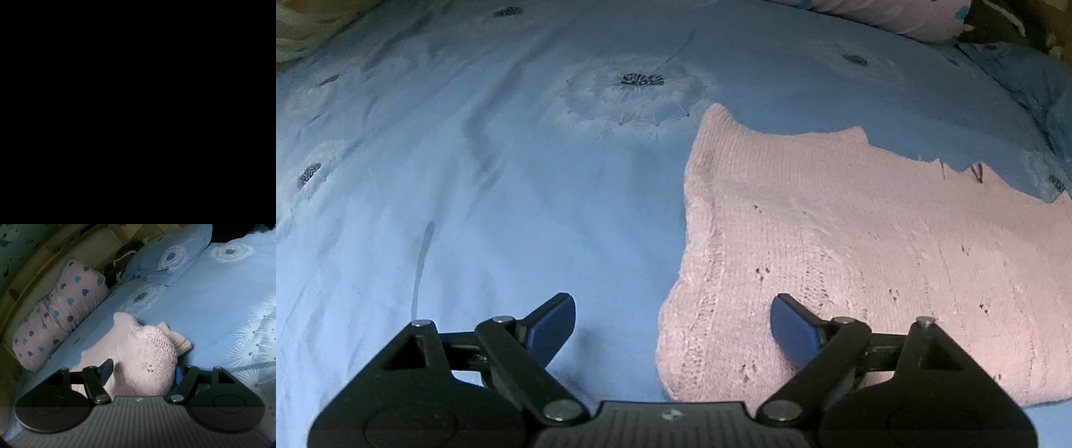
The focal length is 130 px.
<question>How far back from the lens is the blue dandelion-print pillowcase at (x=169, y=263) in inches?</question>
<answer>13.7 inches.</answer>
<question>Tell me the distance between point (x=81, y=275) and the blue dandelion-print pillowcase at (x=169, y=263). (in inches)</question>
<answer>21.9 inches.</answer>
<question>From this vantage point, how far off is point (x=72, y=297) in inches?</question>
<answer>26.0 inches.</answer>
